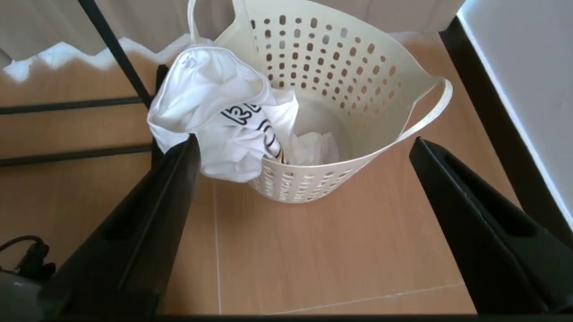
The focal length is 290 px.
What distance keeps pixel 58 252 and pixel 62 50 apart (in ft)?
2.074

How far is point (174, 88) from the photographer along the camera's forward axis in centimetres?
47.0

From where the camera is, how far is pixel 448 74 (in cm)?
97.6

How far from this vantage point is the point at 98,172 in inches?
29.46

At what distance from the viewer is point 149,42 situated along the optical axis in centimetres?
86.8

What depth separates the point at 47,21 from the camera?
786mm

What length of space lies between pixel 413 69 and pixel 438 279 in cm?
49.7

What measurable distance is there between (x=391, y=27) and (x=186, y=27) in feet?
2.261

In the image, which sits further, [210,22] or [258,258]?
[210,22]

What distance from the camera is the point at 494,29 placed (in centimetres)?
83.7

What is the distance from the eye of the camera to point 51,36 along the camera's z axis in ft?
2.784

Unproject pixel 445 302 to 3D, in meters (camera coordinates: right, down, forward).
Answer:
(0.374, 0.329, 0.673)

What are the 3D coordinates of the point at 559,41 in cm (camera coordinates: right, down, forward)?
(63.8, -28.2, 67.0)

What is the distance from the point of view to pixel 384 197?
30.24 inches

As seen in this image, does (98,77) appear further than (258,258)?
Yes

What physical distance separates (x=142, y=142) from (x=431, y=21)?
1.007 metres

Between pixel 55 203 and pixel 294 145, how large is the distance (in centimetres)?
61.0

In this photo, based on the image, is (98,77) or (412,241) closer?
(412,241)

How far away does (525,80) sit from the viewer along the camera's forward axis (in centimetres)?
75.9

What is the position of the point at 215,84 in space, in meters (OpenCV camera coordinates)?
(-0.115, -0.127, 0.475)

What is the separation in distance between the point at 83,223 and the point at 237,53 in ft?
1.793
